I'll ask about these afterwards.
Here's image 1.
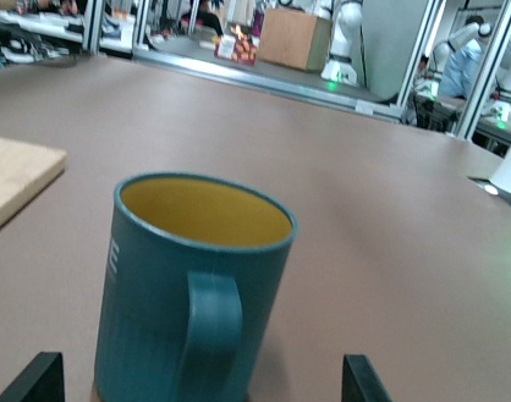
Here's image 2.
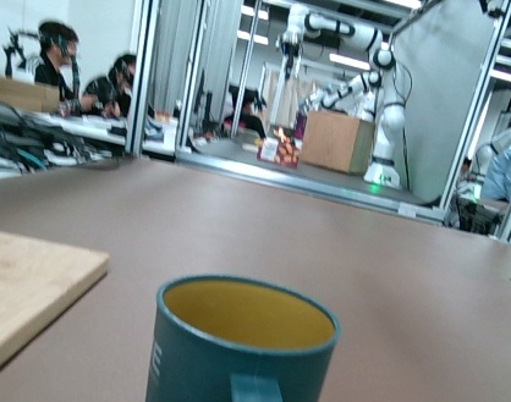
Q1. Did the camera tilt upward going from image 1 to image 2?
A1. yes

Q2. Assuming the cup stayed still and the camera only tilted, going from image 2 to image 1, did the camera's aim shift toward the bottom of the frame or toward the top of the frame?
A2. toward the bottom of the frame

